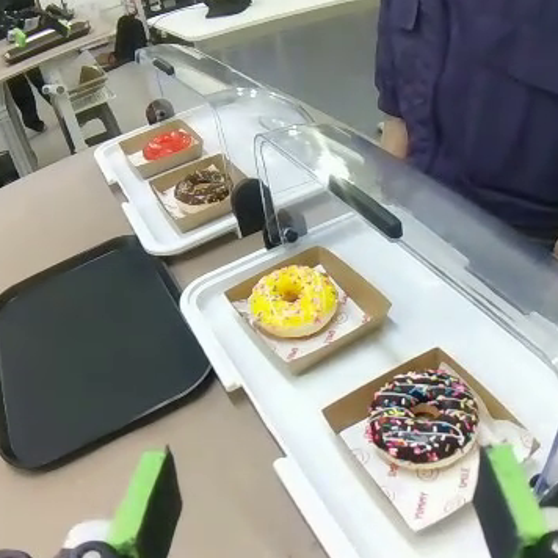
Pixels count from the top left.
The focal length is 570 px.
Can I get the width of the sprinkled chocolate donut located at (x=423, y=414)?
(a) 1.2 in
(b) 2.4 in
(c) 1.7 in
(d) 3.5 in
d
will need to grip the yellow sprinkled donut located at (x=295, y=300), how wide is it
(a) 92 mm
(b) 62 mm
a
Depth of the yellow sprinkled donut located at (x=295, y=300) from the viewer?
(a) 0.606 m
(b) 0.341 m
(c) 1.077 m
a
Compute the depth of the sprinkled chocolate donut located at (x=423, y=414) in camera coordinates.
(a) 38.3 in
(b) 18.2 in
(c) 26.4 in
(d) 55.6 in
b
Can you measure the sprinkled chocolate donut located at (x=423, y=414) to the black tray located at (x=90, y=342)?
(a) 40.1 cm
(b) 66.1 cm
a
